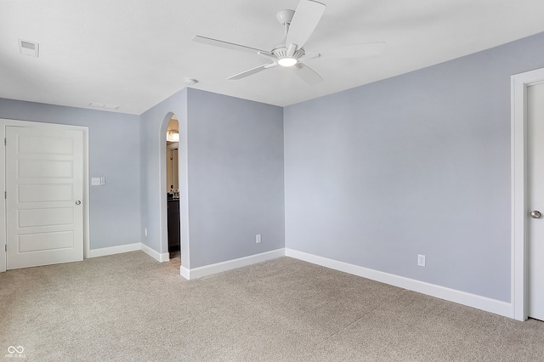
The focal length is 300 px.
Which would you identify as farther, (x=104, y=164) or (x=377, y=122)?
(x=104, y=164)

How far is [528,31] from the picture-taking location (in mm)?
2314

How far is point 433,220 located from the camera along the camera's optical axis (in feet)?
9.91

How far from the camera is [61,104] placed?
4328 millimetres

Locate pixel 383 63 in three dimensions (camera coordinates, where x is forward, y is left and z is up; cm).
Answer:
(292, -110, 116)

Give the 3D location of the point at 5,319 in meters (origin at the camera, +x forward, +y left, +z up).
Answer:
(2.58, 2.32, -1.21)

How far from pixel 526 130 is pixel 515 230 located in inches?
33.3

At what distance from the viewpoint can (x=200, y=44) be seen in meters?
2.46

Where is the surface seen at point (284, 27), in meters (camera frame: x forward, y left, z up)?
(2.14, -0.09, 1.11)

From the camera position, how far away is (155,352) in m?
2.11

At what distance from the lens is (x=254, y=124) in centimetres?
430

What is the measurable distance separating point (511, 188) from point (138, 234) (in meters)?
5.09

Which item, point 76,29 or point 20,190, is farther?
point 20,190

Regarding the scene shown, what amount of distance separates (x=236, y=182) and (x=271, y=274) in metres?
1.31

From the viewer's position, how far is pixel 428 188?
305 cm

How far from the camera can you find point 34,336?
2311mm

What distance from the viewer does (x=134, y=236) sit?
5027 millimetres

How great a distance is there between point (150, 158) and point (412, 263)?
3.91 m

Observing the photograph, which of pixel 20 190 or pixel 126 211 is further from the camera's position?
pixel 126 211

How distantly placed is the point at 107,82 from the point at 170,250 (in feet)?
9.42

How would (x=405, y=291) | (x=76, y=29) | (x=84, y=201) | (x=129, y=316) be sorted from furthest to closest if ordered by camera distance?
(x=84, y=201)
(x=405, y=291)
(x=129, y=316)
(x=76, y=29)

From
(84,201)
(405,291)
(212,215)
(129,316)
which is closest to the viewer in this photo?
(129,316)

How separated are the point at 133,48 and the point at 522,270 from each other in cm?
375
